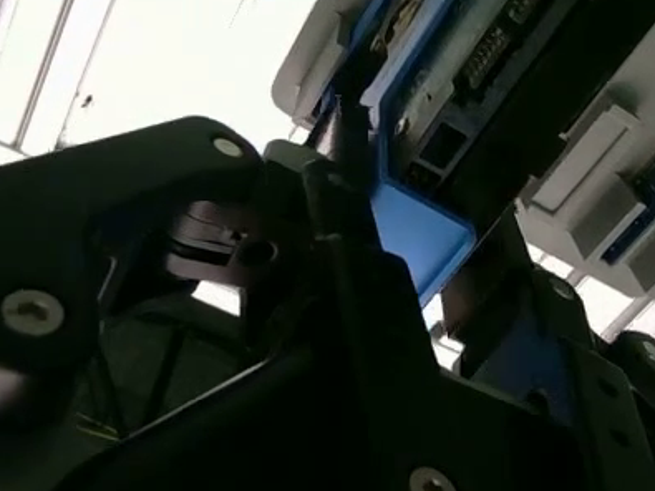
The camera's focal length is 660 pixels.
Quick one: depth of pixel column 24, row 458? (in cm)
6.4 cm, roughly.
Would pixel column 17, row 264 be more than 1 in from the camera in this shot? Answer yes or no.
yes
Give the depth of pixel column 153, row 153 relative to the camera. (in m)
Looks like 0.097 m.
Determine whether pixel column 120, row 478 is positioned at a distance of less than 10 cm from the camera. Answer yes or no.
yes
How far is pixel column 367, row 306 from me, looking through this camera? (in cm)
Around 8.4 cm.
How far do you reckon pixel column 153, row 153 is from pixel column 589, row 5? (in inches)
Somewhere around 2.8 in.
